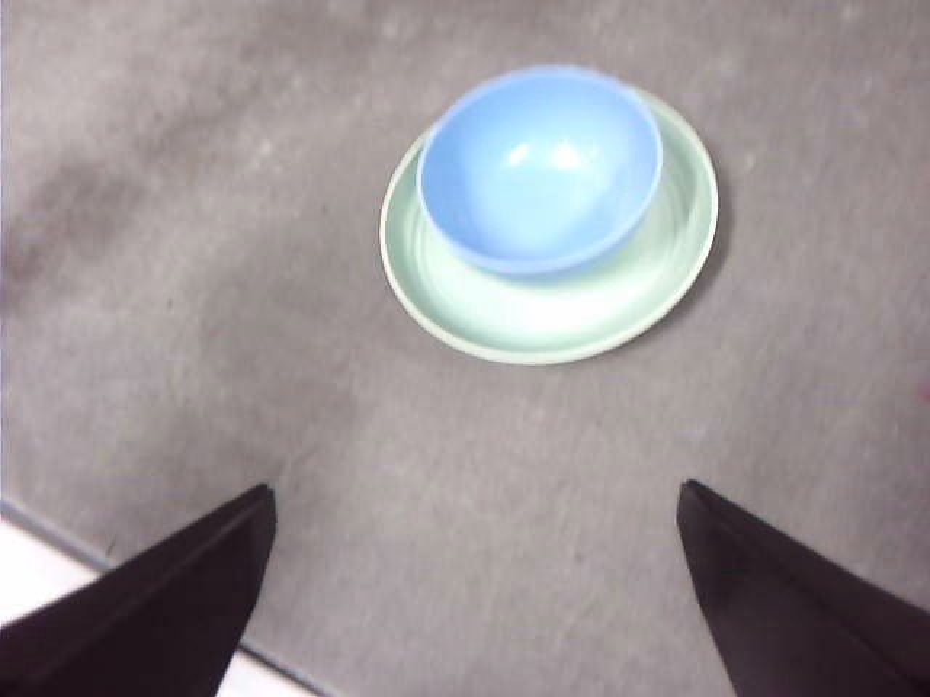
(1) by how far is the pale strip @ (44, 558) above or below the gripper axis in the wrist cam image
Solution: A correction of 7.3 in down.
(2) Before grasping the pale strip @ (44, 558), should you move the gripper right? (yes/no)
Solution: no
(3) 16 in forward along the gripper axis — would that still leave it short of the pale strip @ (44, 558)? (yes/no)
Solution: no
